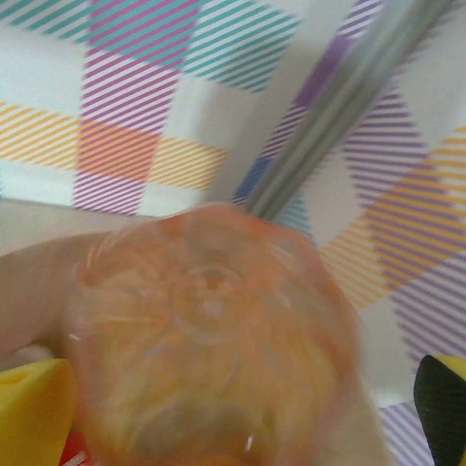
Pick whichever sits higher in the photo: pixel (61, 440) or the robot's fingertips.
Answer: The robot's fingertips are higher in the photo.
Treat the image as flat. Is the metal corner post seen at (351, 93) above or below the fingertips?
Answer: The metal corner post seen at (351, 93) appears above the fingertips in the image.
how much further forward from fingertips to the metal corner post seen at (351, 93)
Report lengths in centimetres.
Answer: 34.3 centimetres ahead.
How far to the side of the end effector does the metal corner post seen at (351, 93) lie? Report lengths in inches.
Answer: 4.4 inches right, approximately.
